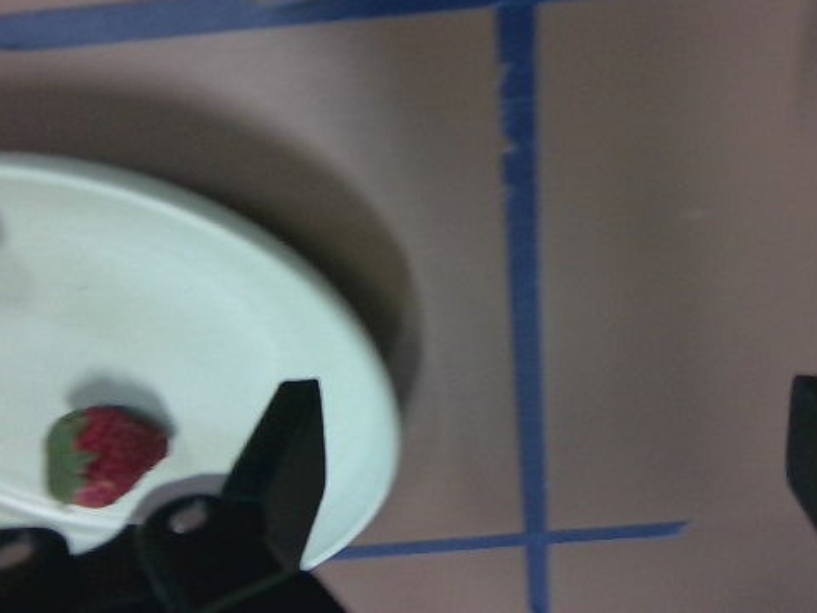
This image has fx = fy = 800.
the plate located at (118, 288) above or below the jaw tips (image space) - Above
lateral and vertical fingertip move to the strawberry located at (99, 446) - Left by 14 cm, down by 6 cm
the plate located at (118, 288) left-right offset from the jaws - Left by 12 cm
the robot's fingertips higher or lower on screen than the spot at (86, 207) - Lower
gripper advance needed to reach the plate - 7 cm
